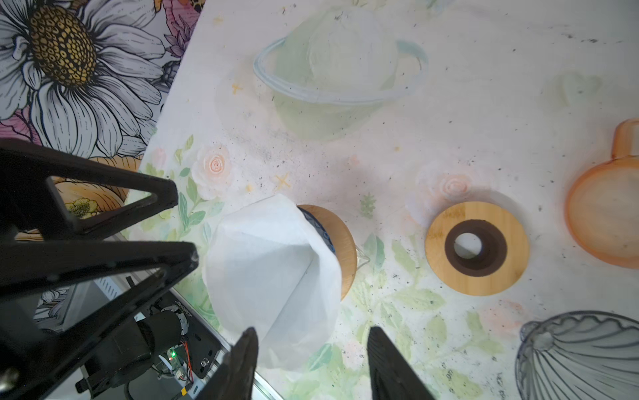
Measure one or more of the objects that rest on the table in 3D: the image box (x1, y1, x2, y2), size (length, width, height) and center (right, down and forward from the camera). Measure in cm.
- round wooden stand: [425, 202, 530, 296], [9.7, 9.5, 2.8], [18.0, 5.3, 26.9] cm

